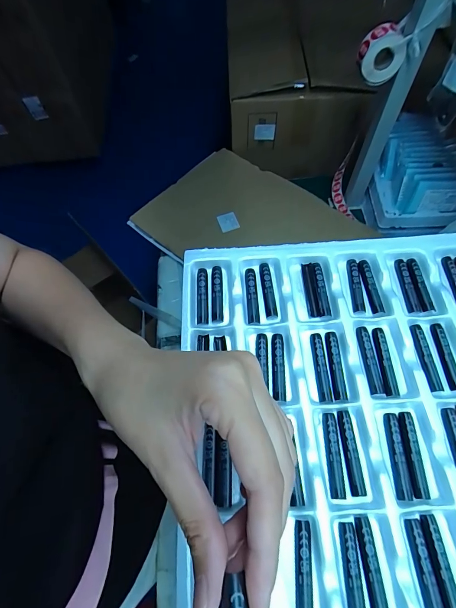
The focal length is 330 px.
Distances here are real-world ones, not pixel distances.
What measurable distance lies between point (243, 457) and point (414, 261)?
25.8 centimetres

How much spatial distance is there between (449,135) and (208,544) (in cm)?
85.6

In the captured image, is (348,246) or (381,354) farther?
(348,246)

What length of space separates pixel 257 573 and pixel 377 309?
0.219 m

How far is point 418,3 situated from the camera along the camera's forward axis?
1.457 ft

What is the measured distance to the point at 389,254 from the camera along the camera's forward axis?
30.7 cm

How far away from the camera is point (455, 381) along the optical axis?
251 mm

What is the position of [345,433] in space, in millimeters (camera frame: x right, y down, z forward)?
(84, 93, 237)

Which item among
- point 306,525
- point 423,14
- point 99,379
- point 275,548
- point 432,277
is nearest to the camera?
point 275,548

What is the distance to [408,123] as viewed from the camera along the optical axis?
0.707 m

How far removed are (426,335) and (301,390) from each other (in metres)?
0.116

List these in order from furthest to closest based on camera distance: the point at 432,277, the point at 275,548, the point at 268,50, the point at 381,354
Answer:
the point at 268,50 > the point at 432,277 > the point at 381,354 > the point at 275,548

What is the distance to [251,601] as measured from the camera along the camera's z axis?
12.4cm

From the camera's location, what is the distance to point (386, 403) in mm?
245

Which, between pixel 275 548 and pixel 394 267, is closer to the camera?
pixel 275 548

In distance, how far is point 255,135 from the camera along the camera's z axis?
844 mm

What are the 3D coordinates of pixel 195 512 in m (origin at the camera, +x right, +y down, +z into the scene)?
(-0.014, 0.089, 0.141)

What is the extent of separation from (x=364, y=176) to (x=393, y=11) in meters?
0.277

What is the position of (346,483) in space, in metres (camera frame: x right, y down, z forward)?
(0.081, 0.123, 0.225)

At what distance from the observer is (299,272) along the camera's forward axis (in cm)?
30.8

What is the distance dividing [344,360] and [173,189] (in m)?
0.670

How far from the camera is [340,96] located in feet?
2.559

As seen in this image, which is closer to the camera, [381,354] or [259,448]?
[259,448]
